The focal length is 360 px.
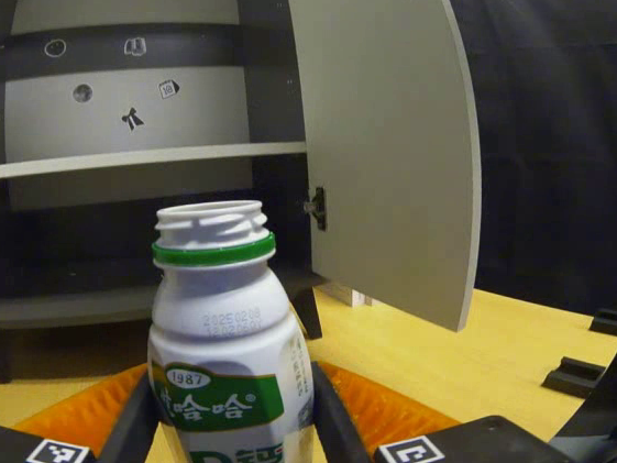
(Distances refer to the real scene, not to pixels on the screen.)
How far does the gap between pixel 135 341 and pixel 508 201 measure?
1.191m

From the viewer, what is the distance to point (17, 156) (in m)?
0.473

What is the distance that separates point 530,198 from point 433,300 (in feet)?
3.335

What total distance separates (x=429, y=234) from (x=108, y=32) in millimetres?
701

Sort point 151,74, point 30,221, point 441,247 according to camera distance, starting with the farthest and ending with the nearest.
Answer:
point 151,74 → point 30,221 → point 441,247

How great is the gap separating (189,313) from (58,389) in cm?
43.1

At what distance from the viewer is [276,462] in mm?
112

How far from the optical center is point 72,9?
45.4cm

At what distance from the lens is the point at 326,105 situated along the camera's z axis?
1.361 ft

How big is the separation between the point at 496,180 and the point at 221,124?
930 mm

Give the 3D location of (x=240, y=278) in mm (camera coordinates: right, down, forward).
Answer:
(-20, 17, 106)

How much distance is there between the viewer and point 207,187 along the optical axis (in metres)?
0.659

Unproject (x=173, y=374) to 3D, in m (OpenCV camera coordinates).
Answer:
(-0.040, 0.053, 0.097)

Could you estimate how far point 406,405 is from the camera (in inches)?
4.33

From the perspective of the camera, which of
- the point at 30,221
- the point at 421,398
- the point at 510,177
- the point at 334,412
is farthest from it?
the point at 510,177

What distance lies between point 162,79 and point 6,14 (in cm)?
37.6

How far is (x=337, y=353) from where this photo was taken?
0.485 m

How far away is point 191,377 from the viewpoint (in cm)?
9.6

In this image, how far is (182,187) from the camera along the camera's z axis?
633 millimetres

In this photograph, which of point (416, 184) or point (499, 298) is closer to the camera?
point (416, 184)

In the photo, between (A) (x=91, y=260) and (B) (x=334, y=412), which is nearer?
(B) (x=334, y=412)

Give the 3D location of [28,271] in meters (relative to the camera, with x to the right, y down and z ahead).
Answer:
(-0.472, 0.091, 0.460)
